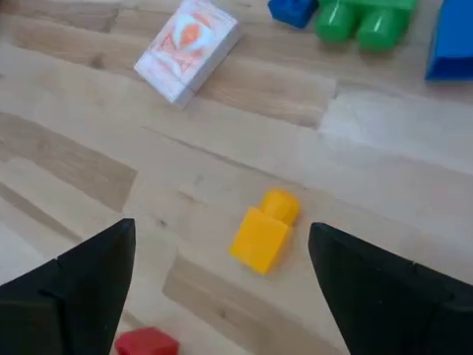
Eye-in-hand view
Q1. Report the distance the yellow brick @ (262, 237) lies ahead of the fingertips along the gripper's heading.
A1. 9.9cm along the approach axis.

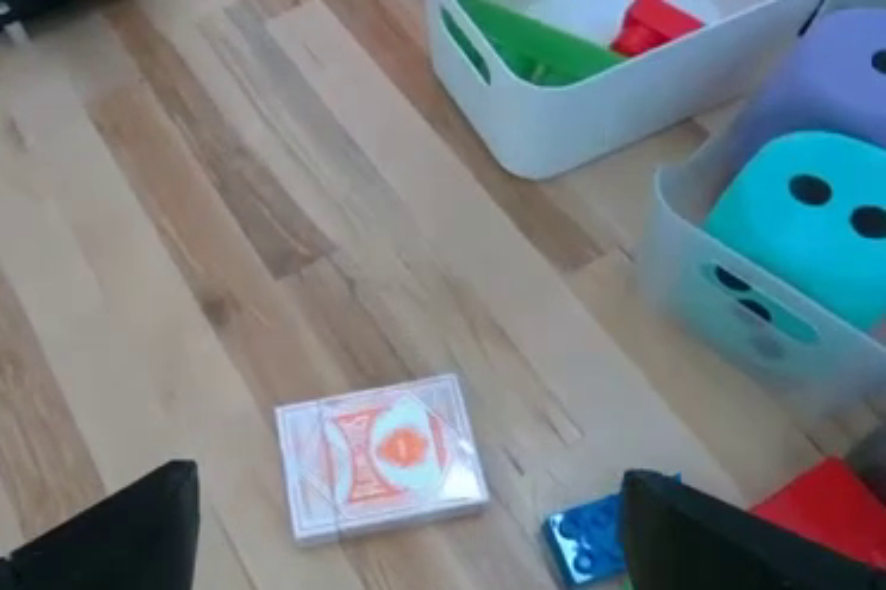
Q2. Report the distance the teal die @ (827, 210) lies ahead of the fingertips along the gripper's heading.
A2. 23.3cm along the approach axis.

